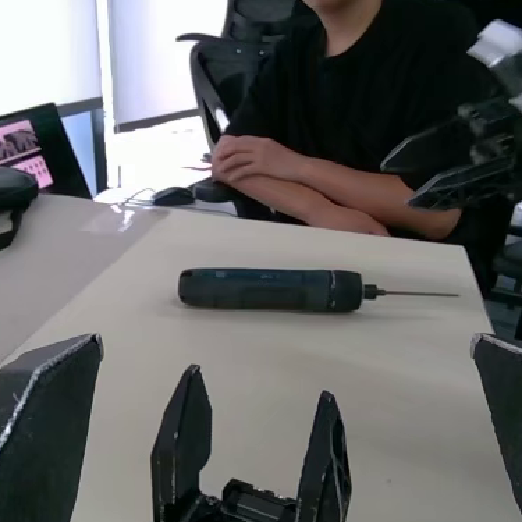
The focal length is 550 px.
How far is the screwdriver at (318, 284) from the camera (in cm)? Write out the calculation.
Physical size ≈ 3.8 cm
Endpoints: (318, 311), (319, 270)
Size in the image = √((319 − 318)² + (311 − 270)²) = 41 px
Depth = focal length × physical size ÷ size in the image = 550 × 3.8 ÷ 41 = 51.0 cm
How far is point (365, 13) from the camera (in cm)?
90.4
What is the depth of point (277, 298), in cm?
51.3
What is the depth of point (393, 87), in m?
0.907
